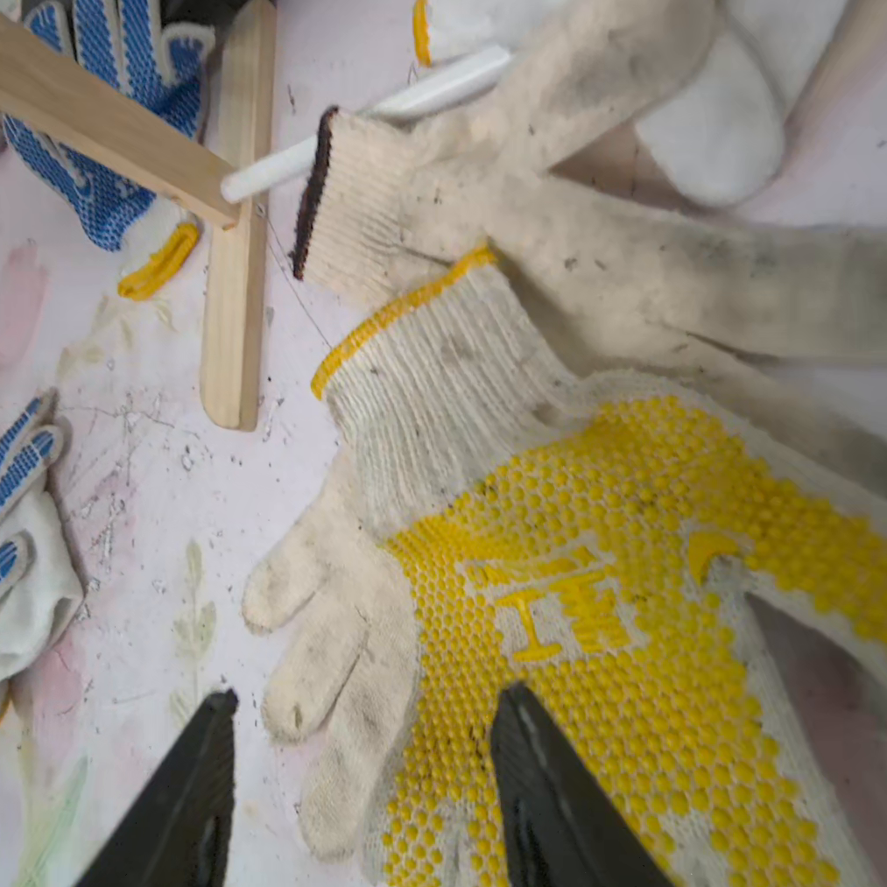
> Relative to the TCP, is the blue-dotted glove at (31, 445) off to the right? Answer yes or no.
No
> Could you estimate how far the yellow-dotted glove at (586, 514) is from the fingertips of the gripper? Tell me briefly.
About 77 mm straight-line.
> How far is the blue-dotted glove at (31, 445) in front of your fingers, counting only the direction they point? Tell me briefly.
278 mm along the approach axis.
